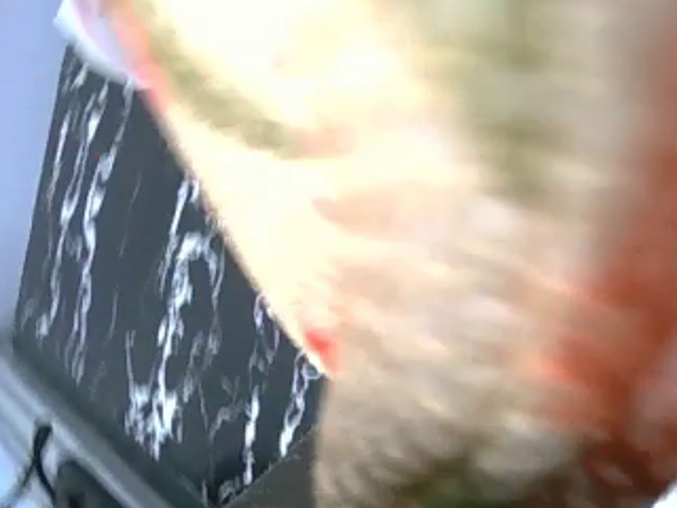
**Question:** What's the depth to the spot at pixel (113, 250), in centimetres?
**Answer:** I'd estimate 64.8 centimetres.

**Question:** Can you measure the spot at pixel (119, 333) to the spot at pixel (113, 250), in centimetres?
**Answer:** approx 6.3 centimetres

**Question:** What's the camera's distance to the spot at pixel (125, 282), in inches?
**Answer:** Around 24.8 inches.

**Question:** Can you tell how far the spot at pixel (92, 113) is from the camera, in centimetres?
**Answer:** Roughly 68.0 centimetres.

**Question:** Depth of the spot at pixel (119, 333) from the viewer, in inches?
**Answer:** 25.0 inches or so.

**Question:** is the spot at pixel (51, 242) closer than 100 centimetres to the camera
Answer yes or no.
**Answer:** Yes

